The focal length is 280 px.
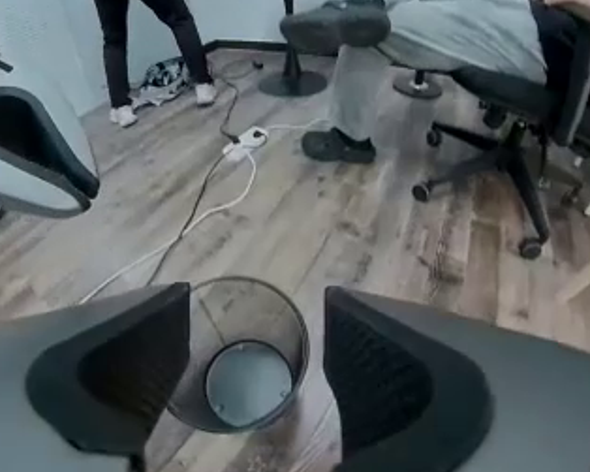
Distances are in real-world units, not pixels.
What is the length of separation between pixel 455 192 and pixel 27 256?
1581 millimetres

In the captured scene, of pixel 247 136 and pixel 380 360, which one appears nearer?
pixel 380 360

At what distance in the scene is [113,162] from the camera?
113.5cm

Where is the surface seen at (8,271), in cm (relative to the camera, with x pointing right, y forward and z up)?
(-99.9, 75.3, -20.2)

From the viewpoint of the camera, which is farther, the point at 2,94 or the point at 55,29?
the point at 55,29

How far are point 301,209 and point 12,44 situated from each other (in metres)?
1.789

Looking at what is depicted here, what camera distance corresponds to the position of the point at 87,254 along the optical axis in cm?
82.8

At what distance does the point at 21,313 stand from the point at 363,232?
1.102 m

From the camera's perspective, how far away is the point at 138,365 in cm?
7.4

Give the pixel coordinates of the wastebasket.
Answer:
[220,339]

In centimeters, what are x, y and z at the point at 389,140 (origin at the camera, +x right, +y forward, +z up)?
(43.3, 119.7, 40.9)

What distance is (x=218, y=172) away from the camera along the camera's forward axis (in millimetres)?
1077

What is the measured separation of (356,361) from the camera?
0.089 meters

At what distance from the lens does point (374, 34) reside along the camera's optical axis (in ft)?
1.890

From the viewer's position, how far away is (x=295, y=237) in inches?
34.94

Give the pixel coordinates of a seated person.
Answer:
(540, 19)

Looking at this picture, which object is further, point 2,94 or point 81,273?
point 81,273

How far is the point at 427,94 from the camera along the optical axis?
4.708ft

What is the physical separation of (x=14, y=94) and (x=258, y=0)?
2.415m
